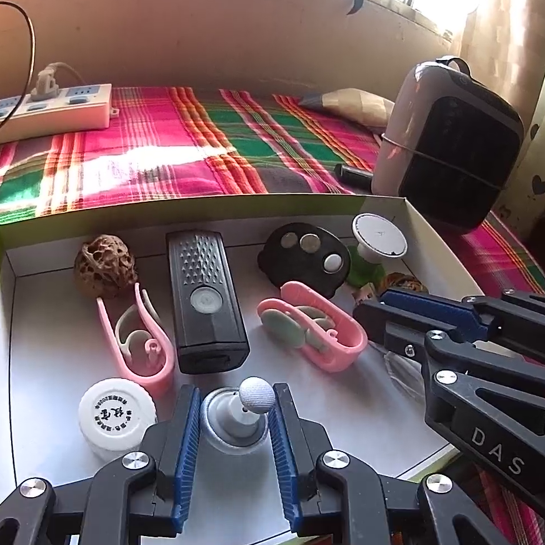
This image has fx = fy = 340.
To close the gap between the black remote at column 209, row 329 and the white bottle cap at column 116, row 410 by moving only the black remote, which way should the arm slide it in the image, left or right? Format: JSON
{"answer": "left"}
Cutting a strip off one side of this photo to lose the white bottle cap at column 116, row 410 but keep the black remote, which side should I cut, left or right? Format: JSON
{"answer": "left"}
